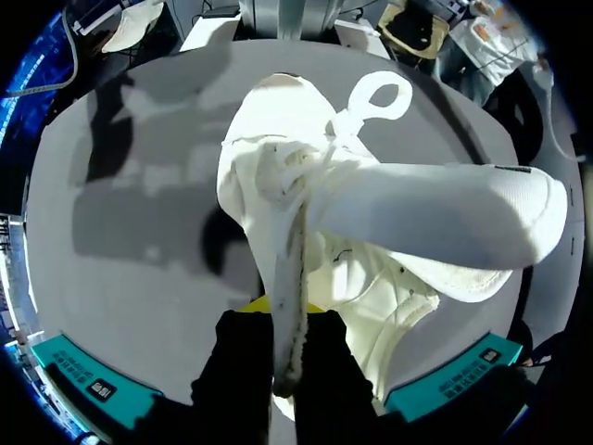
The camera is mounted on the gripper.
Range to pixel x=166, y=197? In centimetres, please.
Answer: It's roughly 20.4 centimetres from the lens.
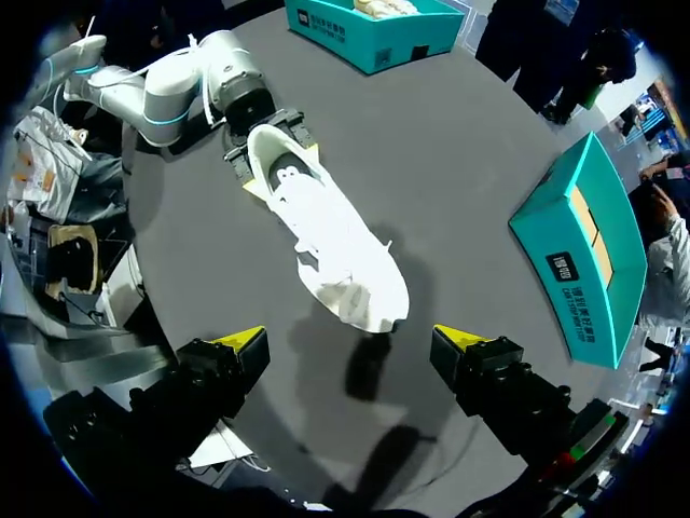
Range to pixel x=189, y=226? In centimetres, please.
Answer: It's roughly 33.0 centimetres from the lens.
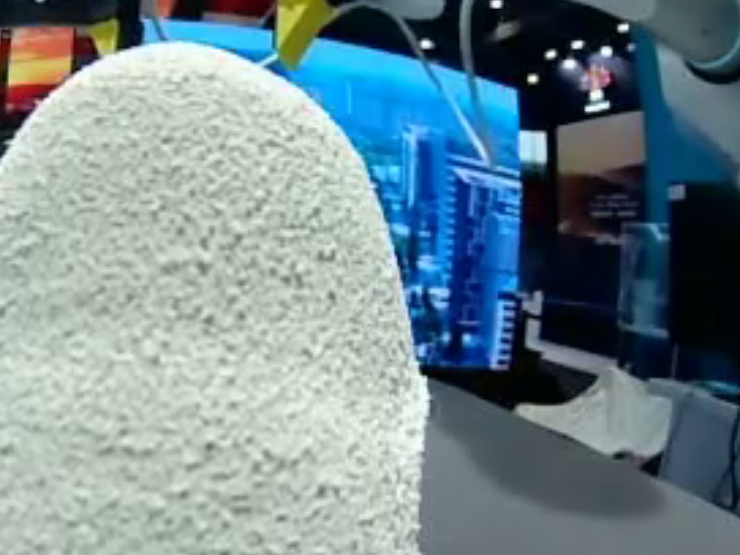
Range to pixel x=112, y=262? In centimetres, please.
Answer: It's roughly 5.4 centimetres from the lens.
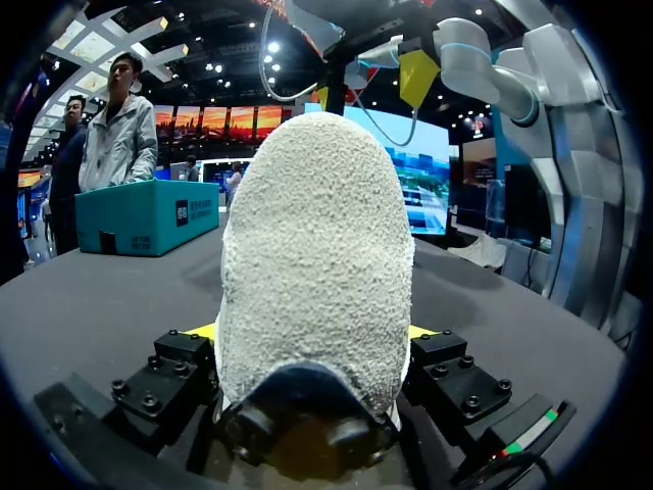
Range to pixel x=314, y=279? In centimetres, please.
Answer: It's roughly 5.5 centimetres from the lens.
